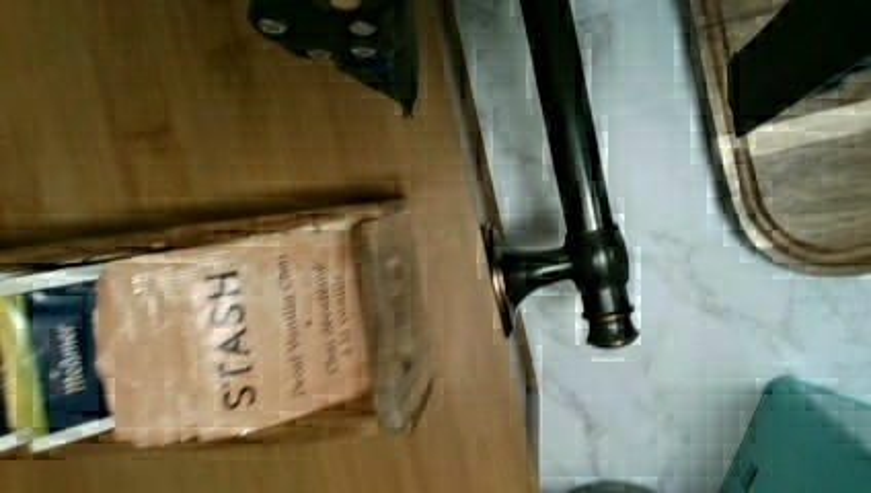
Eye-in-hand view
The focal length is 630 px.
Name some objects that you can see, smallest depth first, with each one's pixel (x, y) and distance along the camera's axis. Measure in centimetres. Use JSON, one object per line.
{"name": "wooden tray", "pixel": [397, 352], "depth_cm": 21.0}
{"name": "dark blue tea packet", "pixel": [60, 319], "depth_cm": 22.2}
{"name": "teal object", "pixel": [802, 438], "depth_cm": 32.0}
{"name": "wooden tray", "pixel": [796, 185], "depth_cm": 34.1}

